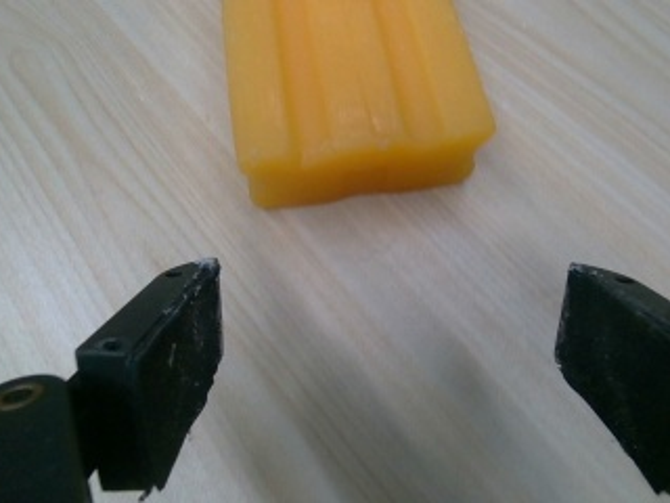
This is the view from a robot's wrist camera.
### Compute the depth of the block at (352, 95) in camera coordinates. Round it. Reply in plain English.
5 in, roughly.

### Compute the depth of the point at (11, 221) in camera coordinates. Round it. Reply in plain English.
6 in, roughly.

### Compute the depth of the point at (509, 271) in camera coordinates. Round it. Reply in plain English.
6 in, roughly.

